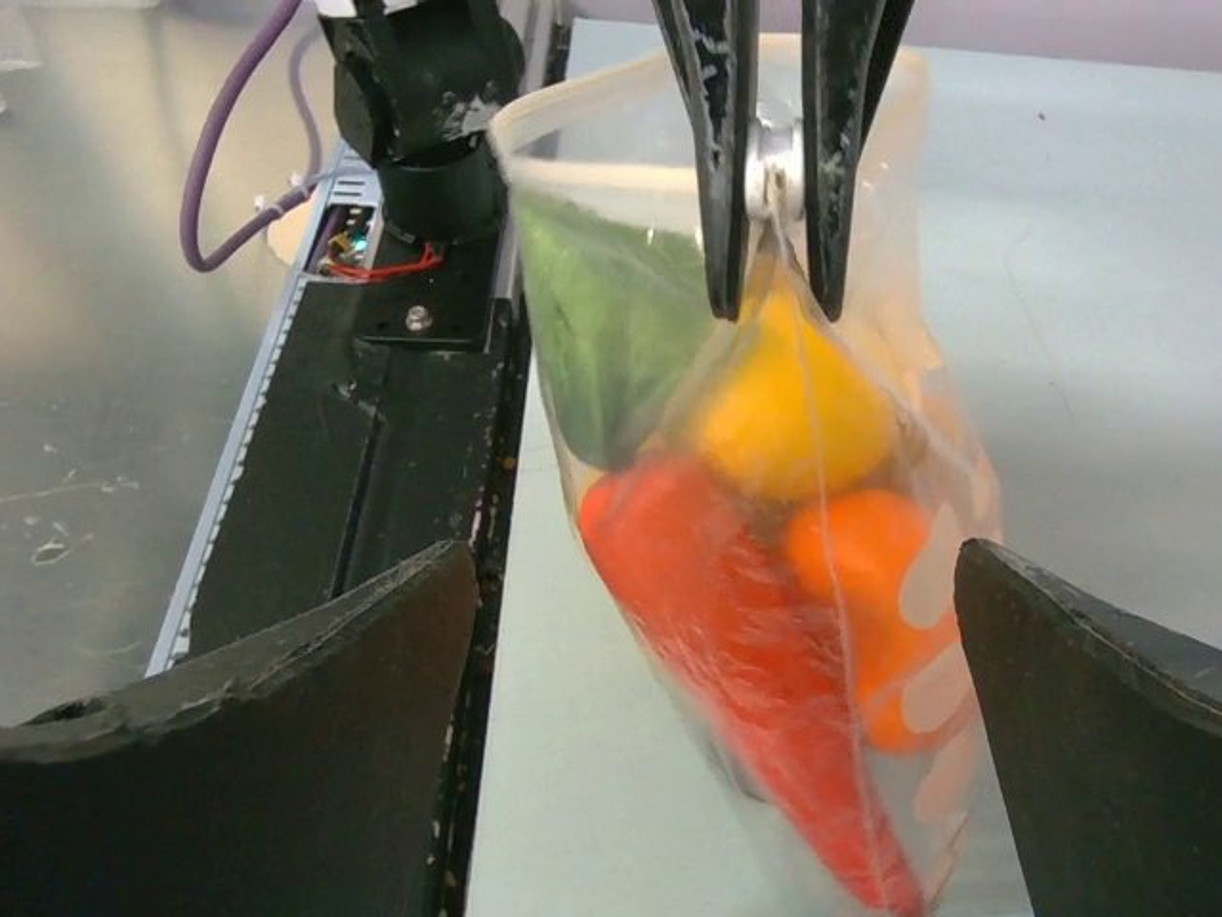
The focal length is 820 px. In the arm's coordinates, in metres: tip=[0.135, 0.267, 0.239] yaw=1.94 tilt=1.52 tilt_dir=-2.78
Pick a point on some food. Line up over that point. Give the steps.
Food: at (718, 610)
Going straight down, the gripper lands at: (656, 831)
Error right in the picture: about 0.007 m
Error up in the picture: about 0.015 m
Picture right, in the arm's axes = (cos(yaw), sin(yaw)) = (cos(1.94), sin(1.94)) = (-0.361, 0.933)
Picture up, in the arm's axes = (-sin(yaw), cos(yaw)) = (-0.933, -0.361)
Move = error right * picture right + error up * picture up = 0.007 * (-0.361, 0.933) + 0.015 * (-0.933, -0.361) = (-0.017, 0.001) m
New position = tip + move = (0.135, 0.267) + (-0.017, 0.001) = (0.118, 0.268) m
Length of the move = sqrt((-0.017)^2 + 0.001^2) = 0.017 m
Lined up before moving (within 0.02 m)? 0.017 < 0.02, so yes
